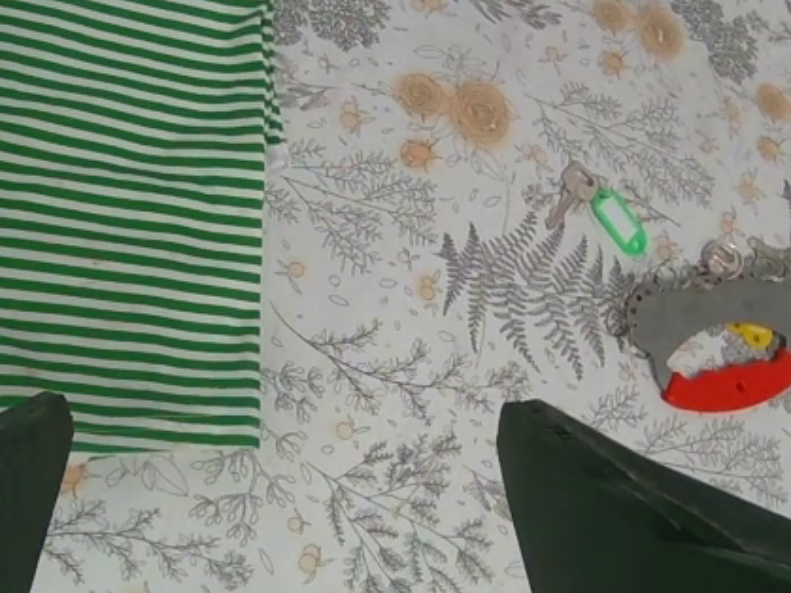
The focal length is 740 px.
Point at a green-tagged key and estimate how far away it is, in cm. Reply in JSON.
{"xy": [610, 208], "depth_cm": 46.8}
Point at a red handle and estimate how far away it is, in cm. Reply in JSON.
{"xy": [733, 388], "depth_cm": 46.8}
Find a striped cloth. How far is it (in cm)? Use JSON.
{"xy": [53, 218], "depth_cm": 35.3}
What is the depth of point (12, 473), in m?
0.12
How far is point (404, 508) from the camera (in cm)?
39.0
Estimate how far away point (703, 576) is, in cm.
7.8
